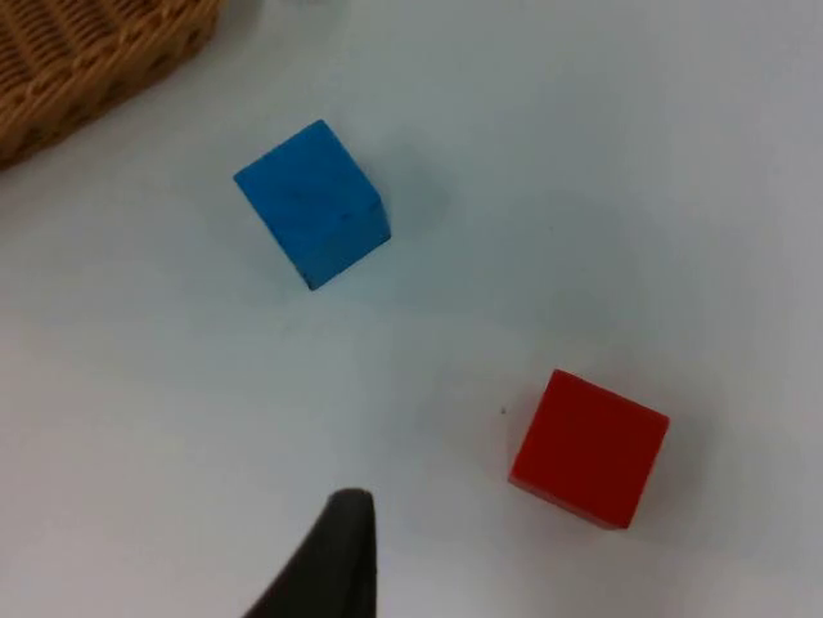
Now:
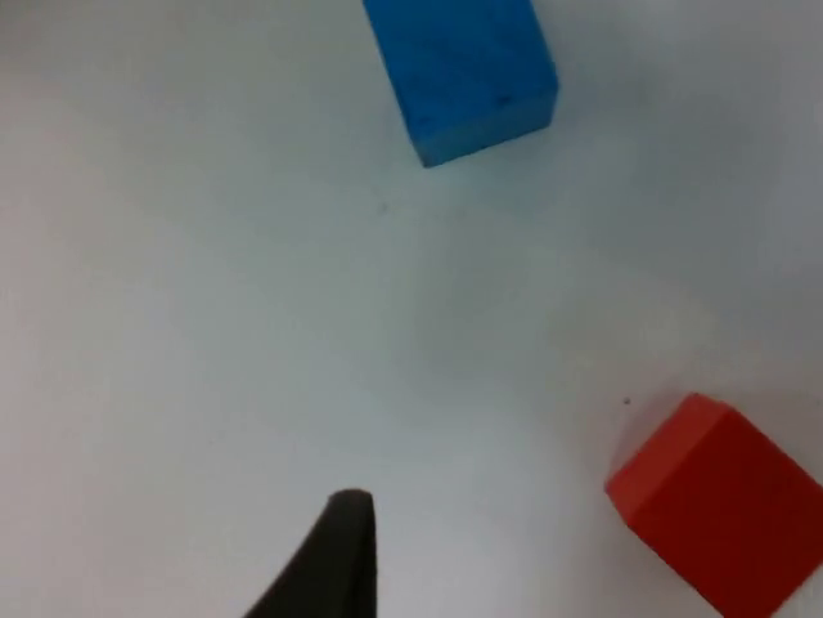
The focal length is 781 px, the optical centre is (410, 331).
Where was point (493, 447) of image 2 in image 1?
[418, 476]
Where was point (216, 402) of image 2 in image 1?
[192, 510]
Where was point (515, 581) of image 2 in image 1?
[465, 578]
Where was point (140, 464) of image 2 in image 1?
[139, 580]
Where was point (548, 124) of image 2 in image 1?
[389, 236]
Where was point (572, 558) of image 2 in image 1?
[503, 544]
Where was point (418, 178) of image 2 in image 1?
[310, 300]
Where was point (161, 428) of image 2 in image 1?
[151, 545]
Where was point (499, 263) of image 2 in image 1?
[384, 340]
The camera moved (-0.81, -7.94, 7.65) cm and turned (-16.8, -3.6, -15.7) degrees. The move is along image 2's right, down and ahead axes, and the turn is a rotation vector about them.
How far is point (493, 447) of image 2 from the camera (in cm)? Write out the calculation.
Same point in image 1: (418, 476)
Lens distortion: small
Without the rotation = (418, 476) rotated by (16.8, 3.6, 15.7) degrees = (459, 251)
Parallax in y = 251 - 447 = -196 px
Pixels from centre = 251 - 331 = -80 px
Depth = (focal length · move down - pixels from centre · move ahead) / parallax = (781 · (-7.94) - (-80) · 7.65) / (-196) = (-6201.14 - (-612)) / (-196) = -5589.14 / (-196) = 28.5 cm
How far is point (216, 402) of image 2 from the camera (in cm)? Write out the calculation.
Same point in image 1: (192, 510)
Lens distortion: small
Without the rotation = (192, 510) rotated by (16.8, 3.6, 15.7) degrees = (238, 223)
Parallax in y = 223 - 402 = -179 px
Pixels from centre = 223 - 331 = -108 px
Depth = (focal length · move down - pixels from centre · move ahead) / parallax = (781 · (-7.94) - (-108) · 7.65) / (-179) = (-6201.14 - (-826.2)) / (-179) = -5374.94 / (-179) = 30.0 cm
